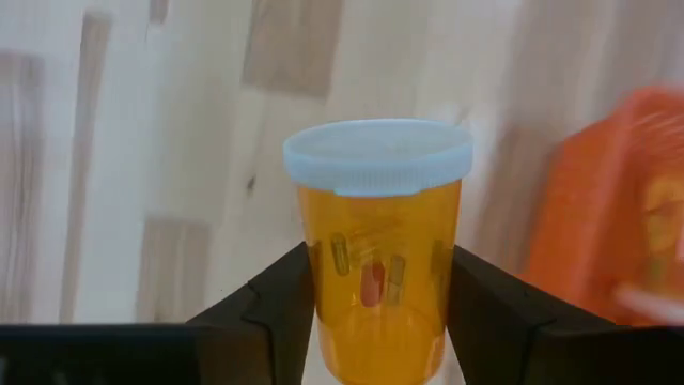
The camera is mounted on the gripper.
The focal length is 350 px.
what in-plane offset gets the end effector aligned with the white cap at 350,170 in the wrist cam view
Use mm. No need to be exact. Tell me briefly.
About 9 mm to the left and 36 mm up.
